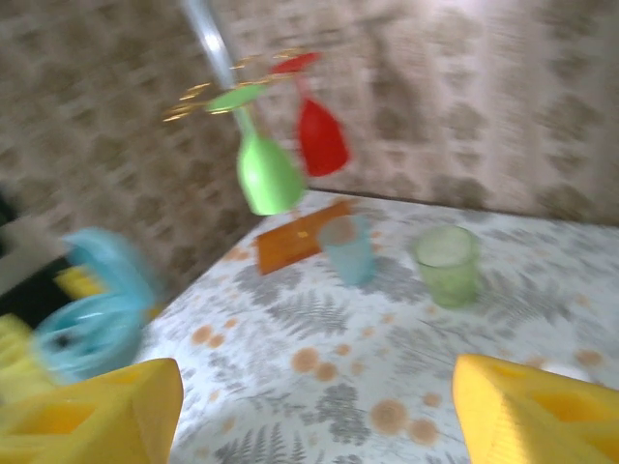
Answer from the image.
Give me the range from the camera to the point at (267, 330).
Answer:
613 millimeters
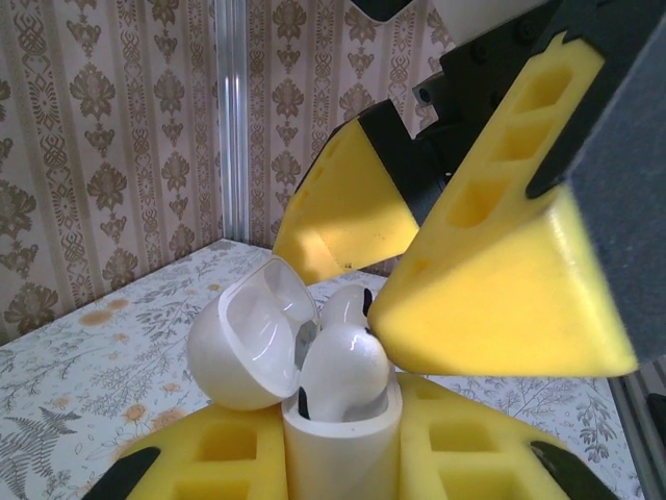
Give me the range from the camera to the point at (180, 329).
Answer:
554 millimeters
